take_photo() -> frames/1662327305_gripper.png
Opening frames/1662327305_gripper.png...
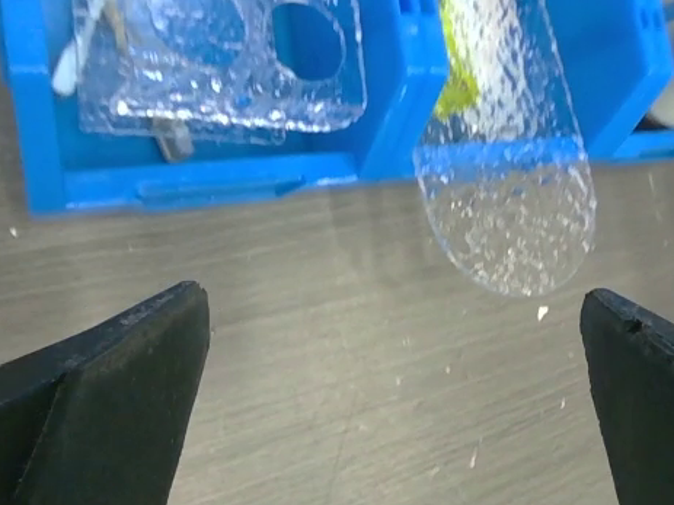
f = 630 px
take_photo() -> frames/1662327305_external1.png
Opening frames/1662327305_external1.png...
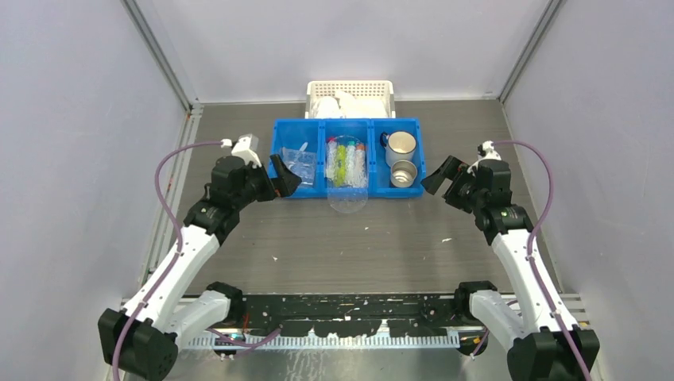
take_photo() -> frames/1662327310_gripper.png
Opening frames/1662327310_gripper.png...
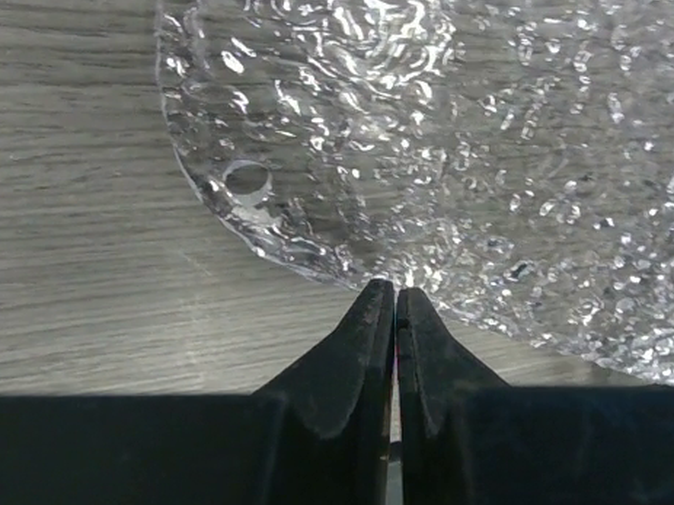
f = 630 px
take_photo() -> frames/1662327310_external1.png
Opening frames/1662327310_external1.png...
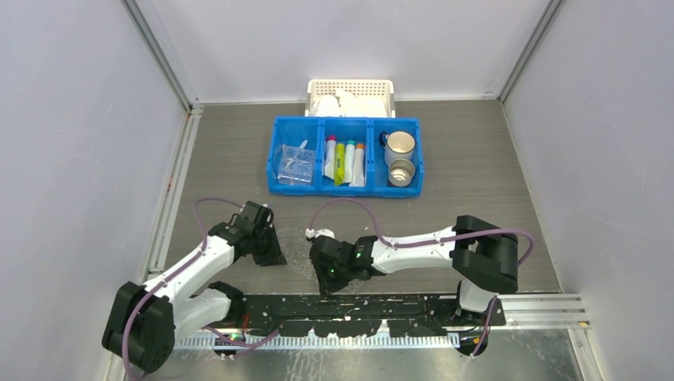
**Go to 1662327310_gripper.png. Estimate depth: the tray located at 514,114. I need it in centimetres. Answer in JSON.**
{"estimate_cm": 14.3}

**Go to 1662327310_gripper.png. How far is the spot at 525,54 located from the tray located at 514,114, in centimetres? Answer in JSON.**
{"estimate_cm": 1.5}

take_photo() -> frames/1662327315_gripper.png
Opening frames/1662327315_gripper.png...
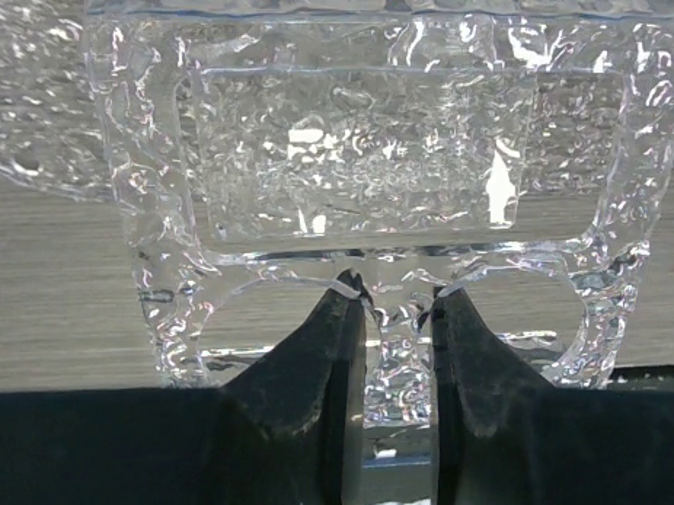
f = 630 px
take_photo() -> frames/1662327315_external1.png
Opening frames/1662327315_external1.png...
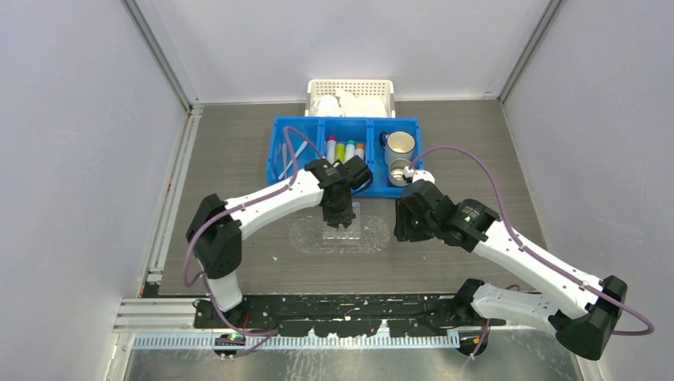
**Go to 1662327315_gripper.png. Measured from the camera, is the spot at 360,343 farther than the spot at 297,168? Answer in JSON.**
{"estimate": false}

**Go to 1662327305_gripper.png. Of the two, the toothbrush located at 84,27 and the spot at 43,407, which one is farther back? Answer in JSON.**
{"estimate": "toothbrush located at 84,27"}

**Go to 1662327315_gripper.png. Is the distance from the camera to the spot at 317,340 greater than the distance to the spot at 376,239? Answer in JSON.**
{"estimate": false}

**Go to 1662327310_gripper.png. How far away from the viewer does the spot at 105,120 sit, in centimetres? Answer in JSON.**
{"estimate_cm": 11.6}

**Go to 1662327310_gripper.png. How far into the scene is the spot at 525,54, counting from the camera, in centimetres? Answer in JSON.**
{"estimate_cm": 13.4}

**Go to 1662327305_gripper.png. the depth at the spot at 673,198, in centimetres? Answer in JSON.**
{"estimate_cm": 47.5}

